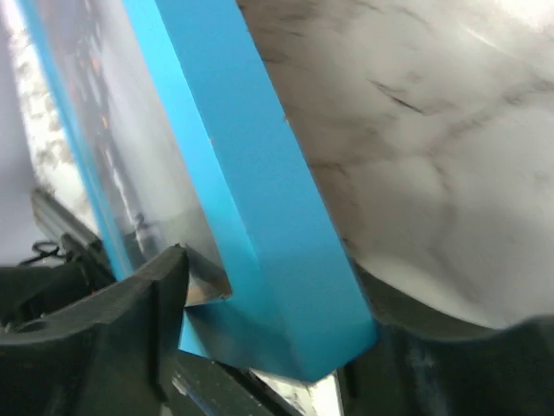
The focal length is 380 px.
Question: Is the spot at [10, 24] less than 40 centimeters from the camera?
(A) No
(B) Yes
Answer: (A)

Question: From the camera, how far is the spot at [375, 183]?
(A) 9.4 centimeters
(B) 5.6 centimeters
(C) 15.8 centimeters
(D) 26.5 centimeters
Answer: (C)

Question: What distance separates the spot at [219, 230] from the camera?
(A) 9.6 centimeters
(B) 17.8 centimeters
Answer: (A)

